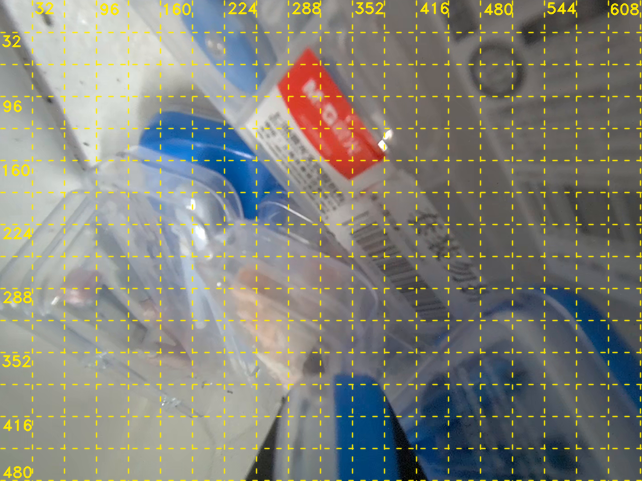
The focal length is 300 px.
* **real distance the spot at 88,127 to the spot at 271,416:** 24.5 cm
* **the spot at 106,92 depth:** 9.3 cm
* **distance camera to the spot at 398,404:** 10.1 cm
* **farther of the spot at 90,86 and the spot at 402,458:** the spot at 90,86
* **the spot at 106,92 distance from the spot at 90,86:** 0.4 cm
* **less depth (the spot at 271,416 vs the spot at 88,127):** the spot at 88,127
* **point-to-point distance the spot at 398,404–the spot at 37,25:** 14.6 cm
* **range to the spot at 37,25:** 8.3 cm
